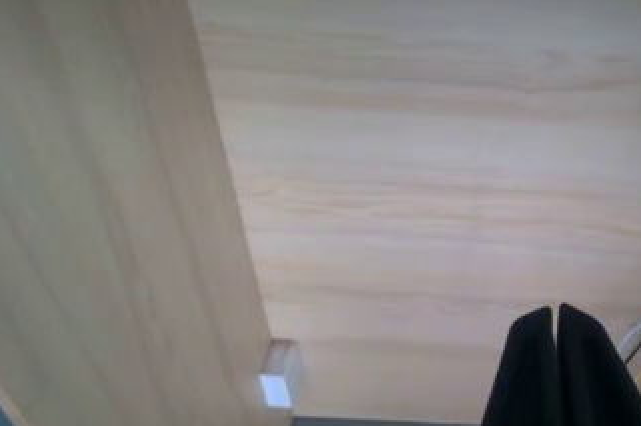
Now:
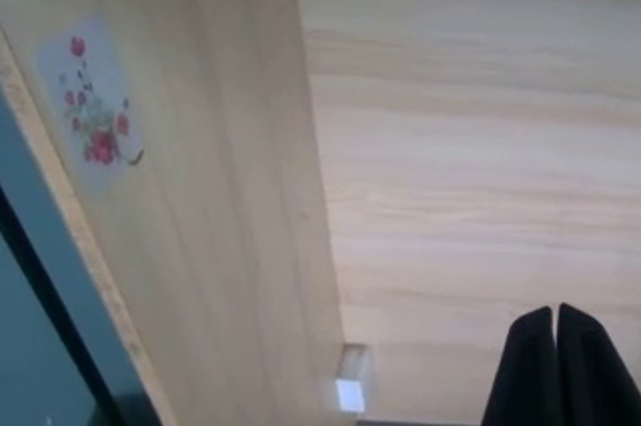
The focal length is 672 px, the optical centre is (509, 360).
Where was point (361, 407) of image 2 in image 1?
[288, 402]
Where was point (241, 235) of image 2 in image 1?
[107, 227]
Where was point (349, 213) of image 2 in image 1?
[261, 208]
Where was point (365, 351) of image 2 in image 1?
[292, 346]
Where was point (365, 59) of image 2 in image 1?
[259, 54]
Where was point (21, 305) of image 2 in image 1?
out of view
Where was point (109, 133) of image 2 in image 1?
out of view
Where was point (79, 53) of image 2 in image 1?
out of view
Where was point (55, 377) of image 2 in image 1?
out of view
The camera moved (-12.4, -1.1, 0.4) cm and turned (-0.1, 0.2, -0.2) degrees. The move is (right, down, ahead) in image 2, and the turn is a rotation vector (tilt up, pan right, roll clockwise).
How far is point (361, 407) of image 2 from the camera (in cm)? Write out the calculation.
In image 1: (288, 402)
Lens distortion: small
With the camera's turn undone = (288, 402) rotated by (0.1, -0.2, 0.2) degrees = (285, 400)
Parallax in x = 285 - 361 = -76 px
Pixels from centre = 285 - 509 = -224 px
Depth = (focal length × move right - pixels from centre × move ahead) / parallax = (672 × (-12.4) - (-224) × 0.4) / (-76) = (-8332.8 - (-89.6)) / (-76) = -8243.2 / (-76) = 108.5 cm
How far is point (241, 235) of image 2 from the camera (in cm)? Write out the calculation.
In image 1: (107, 227)
Lens distortion: small
With the camera's turn undone = (107, 227) rotated by (0.1, -0.2, 0.2) degrees = (104, 224)
Parallax in x = 104 - 241 = -137 px
Pixels from centre = 104 - 509 = -405 px
Depth = (focal length × move right - pixels from centre × move ahead) / parallax = (672 × (-12.4) - (-405) × 0.4) / (-137) = (-8332.8 - (-162)) / (-137) = -8170.8 / (-137) = 59.6 cm
